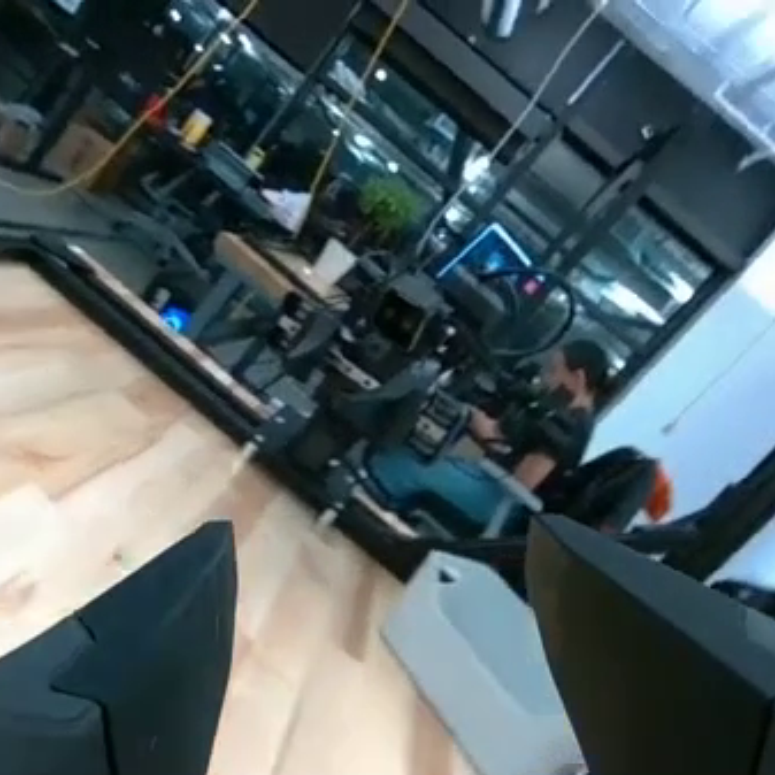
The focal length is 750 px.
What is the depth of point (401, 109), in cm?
434.9
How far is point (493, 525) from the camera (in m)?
2.472
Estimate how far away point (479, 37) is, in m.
4.307
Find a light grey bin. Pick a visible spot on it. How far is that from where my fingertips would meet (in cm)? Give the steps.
Where the fingertips would meet: pixel (382, 551), depth ~ 11.0 cm
Light grey bin: pixel (502, 693), depth ~ 56.9 cm
Ahead = object depth - fingertip depth = 56.9 - 11.0 = 45.9 cm
Right of the fingertips ~ 13.5 cm
Down from the fingertips ~ 19.0 cm
Straight-line distance = sqrt(ahead**2 + right**2 + down**2) = sqrt(45.9**2 + 13.5**2 + 19.0**2) = 51.5 cm
